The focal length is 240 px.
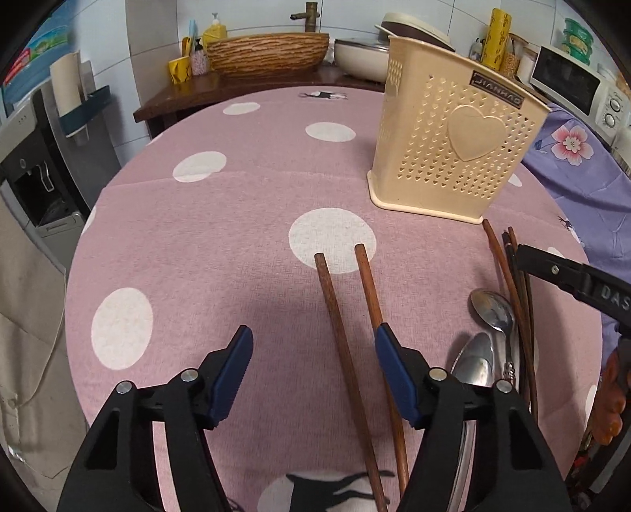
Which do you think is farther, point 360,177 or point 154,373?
point 360,177

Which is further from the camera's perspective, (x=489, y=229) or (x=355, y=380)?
(x=489, y=229)

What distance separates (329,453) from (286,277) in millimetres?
122

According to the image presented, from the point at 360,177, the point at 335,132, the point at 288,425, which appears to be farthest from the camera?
the point at 335,132

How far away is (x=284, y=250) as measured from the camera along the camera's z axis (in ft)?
0.612

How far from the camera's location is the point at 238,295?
0.163 m

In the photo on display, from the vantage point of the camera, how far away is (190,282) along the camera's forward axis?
16.6 cm

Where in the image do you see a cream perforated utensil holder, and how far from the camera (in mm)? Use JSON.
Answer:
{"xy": [454, 146], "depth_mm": 153}

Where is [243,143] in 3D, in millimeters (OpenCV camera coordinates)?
(-96, -162, 282)

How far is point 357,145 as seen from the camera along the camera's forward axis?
291 millimetres

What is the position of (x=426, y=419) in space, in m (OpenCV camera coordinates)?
(0.036, 0.050, 0.060)

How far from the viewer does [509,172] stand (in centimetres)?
16.0

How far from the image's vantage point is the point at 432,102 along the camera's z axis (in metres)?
0.126

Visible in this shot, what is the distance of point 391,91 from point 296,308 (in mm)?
184

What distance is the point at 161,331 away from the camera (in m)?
0.142

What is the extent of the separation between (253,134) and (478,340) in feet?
1.148

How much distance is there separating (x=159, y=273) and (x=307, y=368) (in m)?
0.138

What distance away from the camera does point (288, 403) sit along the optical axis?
12.5cm
